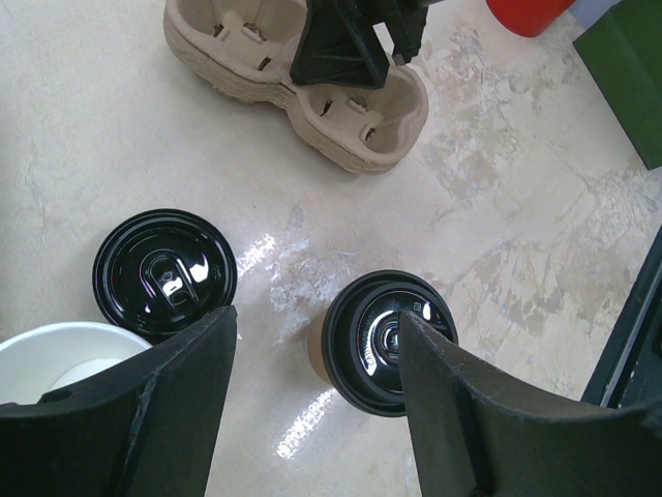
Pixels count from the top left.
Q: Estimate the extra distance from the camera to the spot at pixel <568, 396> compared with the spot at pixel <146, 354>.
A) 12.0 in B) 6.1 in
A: A
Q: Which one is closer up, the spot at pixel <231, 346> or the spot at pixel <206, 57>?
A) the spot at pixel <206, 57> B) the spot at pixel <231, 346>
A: B
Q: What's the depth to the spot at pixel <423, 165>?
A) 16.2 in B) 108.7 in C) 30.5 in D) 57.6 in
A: A
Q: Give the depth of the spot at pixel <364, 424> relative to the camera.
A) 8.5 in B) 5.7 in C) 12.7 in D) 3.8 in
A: C
